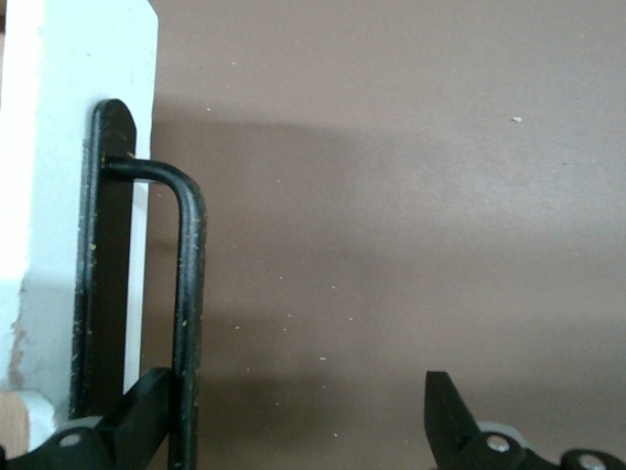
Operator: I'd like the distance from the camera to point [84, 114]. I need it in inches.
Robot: 6
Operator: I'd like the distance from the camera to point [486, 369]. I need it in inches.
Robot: 11
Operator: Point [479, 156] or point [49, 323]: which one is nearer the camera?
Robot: point [49, 323]
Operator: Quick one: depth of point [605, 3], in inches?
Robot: 12
